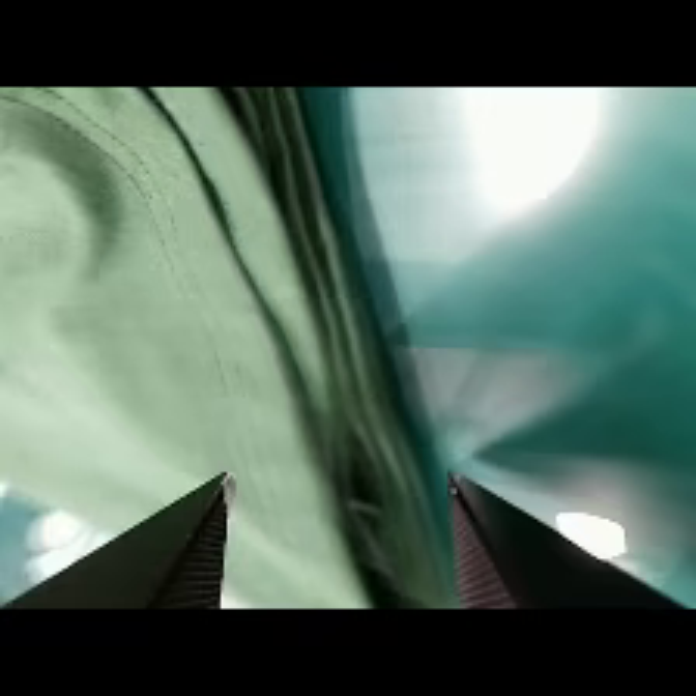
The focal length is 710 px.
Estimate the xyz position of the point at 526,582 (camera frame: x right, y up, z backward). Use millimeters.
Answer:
(39, -34, -125)

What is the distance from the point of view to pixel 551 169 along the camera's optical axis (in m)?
0.137

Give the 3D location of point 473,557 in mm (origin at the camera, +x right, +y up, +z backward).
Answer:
(38, -38, -157)

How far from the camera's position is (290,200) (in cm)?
15.8

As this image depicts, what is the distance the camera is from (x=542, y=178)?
13.9cm

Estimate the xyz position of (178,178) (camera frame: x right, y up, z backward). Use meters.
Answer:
(-0.029, 0.049, -0.166)

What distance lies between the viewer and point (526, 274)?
0.490 feet

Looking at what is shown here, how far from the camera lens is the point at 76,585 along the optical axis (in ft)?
0.353

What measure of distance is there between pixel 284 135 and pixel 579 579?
0.104m

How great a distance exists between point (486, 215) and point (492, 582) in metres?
0.075

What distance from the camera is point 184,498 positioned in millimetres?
147

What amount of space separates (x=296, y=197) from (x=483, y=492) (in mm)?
78

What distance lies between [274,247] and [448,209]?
0.040m

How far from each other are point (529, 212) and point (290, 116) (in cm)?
5.3

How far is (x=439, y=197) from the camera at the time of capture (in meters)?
0.152

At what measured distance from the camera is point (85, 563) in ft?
0.378

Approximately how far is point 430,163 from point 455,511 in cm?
8.1

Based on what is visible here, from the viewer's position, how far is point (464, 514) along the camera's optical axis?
0.163 meters
